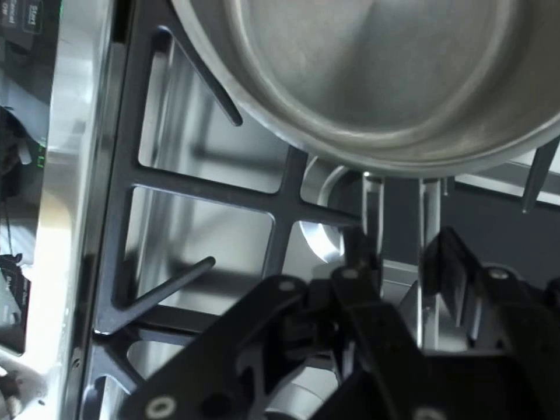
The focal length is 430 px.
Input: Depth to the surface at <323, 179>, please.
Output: 309 mm
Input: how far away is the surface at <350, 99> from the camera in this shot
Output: 193 mm
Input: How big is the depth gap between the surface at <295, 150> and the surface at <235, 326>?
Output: 158 mm
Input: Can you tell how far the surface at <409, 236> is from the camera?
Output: 304 mm
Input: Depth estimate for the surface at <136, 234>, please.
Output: 294 mm
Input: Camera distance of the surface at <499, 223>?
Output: 310 mm
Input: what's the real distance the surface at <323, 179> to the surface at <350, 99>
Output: 119 mm
